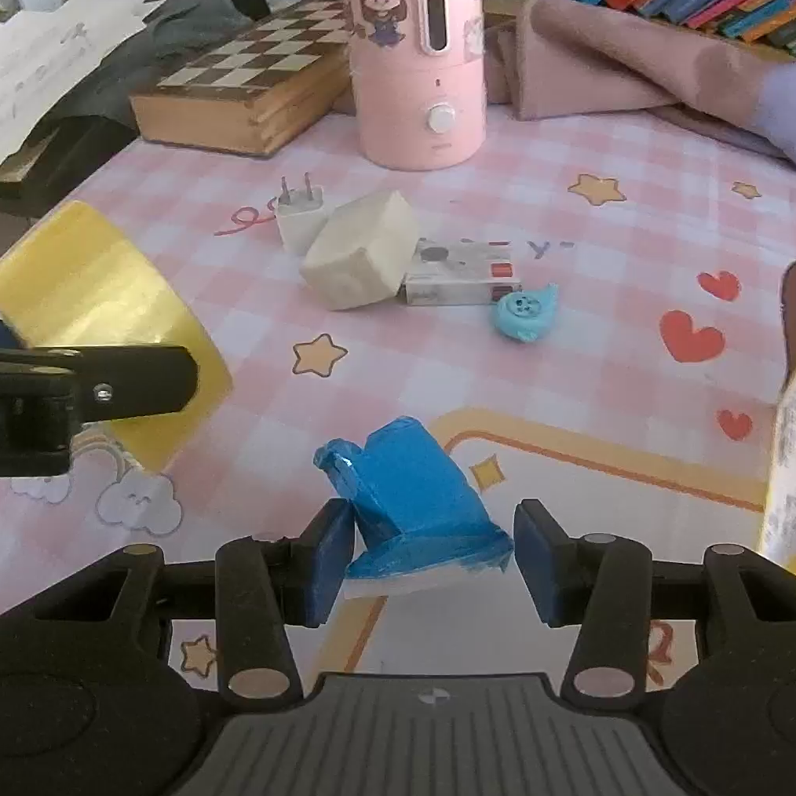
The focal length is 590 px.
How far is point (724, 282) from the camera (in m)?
0.291
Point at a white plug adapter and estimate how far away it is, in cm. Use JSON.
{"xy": [298, 215], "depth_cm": 30.3}
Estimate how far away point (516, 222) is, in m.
0.328
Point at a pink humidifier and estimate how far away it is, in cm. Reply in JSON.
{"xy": [418, 32], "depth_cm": 28.9}
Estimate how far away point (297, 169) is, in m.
0.379
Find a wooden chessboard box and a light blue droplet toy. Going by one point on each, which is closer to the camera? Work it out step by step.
Wooden chessboard box: at (250, 71), depth ≈ 39.0 cm
Light blue droplet toy: at (523, 315), depth ≈ 26.3 cm
Depths: 26.3 < 39.0
Answer: light blue droplet toy
